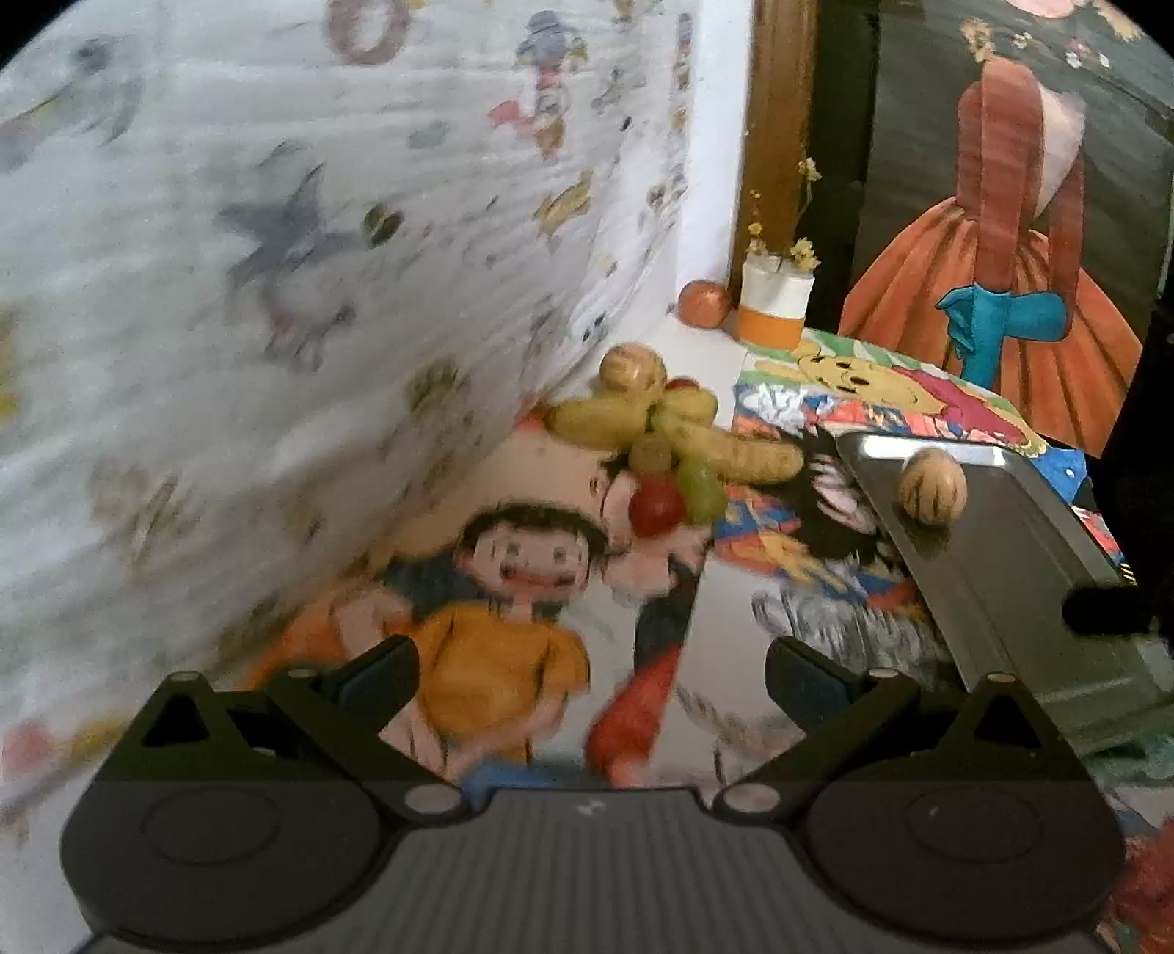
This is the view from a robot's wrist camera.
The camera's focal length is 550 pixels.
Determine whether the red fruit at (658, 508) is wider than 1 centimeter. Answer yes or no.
yes
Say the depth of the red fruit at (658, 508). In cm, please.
approx. 27.5 centimeters
